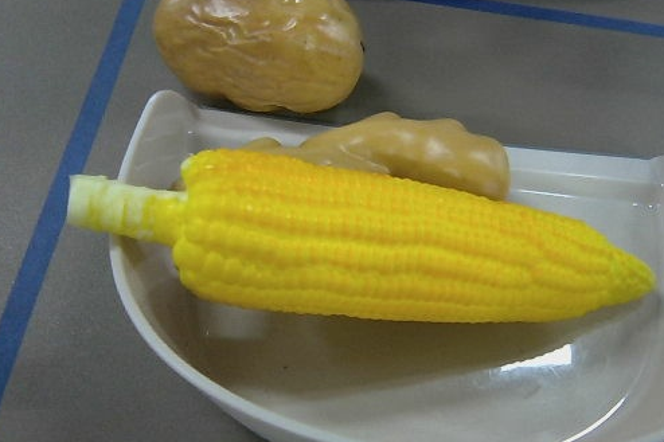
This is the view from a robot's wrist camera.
Q: Planning a pinch grasp: is the yellow corn cob at (269, 231) narrower than the 67mm finger gap? Answer yes or no.
A: Yes
Q: From the image, estimate how long the yellow corn cob at (269, 231) really is. Report lengths in mm. Digits only.
A: 213
Q: How far do you reckon the yellow corn cob at (269, 231) is from the brown-orange oval potato at (250, 31)? Report lengths in mm. Digits only.
A: 112
